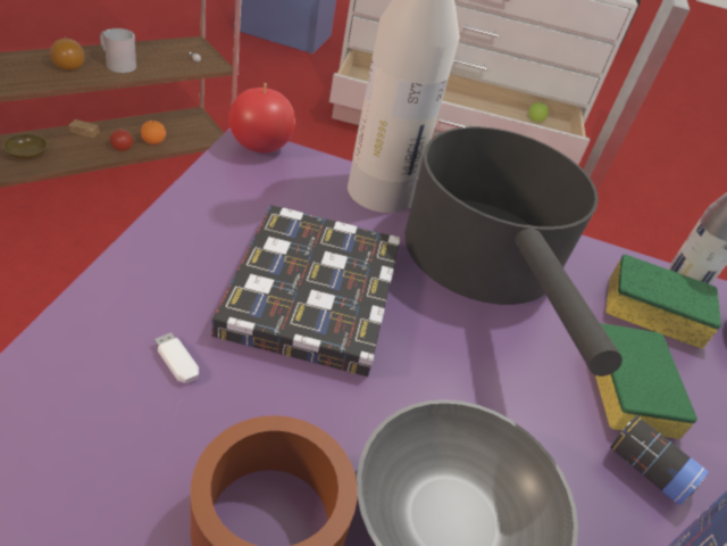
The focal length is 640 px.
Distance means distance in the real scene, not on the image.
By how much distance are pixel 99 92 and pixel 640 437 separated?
2.069 m

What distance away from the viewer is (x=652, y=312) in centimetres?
61.1

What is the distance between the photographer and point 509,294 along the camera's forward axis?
605 mm

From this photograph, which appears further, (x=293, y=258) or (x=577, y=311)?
(x=293, y=258)

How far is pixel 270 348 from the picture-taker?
518 millimetres

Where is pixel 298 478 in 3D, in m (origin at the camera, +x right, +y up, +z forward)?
(-0.045, -0.141, 0.443)

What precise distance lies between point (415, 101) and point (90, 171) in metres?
1.435

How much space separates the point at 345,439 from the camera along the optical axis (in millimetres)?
473

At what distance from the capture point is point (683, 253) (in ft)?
2.145

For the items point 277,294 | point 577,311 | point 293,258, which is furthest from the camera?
point 293,258

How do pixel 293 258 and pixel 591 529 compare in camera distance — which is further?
pixel 293 258

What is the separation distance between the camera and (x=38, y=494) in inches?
15.90

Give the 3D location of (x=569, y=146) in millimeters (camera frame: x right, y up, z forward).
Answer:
(644, 395, 2008)

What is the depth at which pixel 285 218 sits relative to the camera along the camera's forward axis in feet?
2.026

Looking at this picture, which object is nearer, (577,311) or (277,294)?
(577,311)

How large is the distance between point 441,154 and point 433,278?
136 millimetres

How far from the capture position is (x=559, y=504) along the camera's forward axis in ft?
1.410

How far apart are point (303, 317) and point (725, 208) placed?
0.411 metres

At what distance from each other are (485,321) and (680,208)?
6.266 feet

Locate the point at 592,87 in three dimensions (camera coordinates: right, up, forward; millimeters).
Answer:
(744, 603, 2089)

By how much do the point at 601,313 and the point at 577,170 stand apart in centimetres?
14.5

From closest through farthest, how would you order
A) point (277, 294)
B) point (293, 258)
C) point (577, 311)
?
1. point (577, 311)
2. point (277, 294)
3. point (293, 258)

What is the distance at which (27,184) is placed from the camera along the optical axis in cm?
169.9
